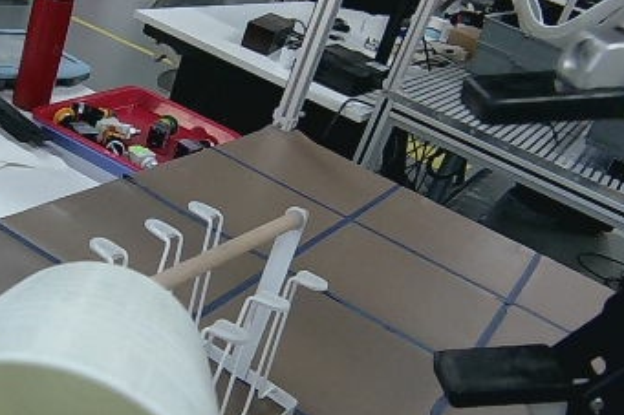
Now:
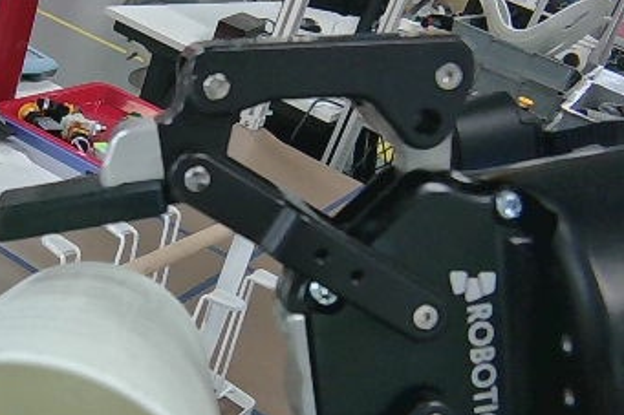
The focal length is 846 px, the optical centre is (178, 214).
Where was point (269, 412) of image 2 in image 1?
[313, 412]
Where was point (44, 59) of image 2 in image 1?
[78, 64]
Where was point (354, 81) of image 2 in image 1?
moved
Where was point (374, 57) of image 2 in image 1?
moved
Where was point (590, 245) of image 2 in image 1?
moved
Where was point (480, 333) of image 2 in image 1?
moved
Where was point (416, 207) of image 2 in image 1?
moved
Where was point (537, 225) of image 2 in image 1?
moved
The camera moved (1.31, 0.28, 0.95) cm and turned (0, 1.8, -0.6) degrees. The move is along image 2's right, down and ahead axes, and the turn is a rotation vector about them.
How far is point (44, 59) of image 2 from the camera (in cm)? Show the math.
Match in image 1: (78, 64)
Lens distortion: small
Corrected for the turn = (78, 64) rotated by (0, -1.8, 0.6) degrees = (53, 62)
Shift in x = 53 - 44 = 9 px, too small to triangulate
Estimated depth ≈ 151.4 cm
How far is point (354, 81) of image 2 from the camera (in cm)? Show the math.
Match in image 1: it moved, so can't triangulate
Estimated depth ≈ 17.3 cm
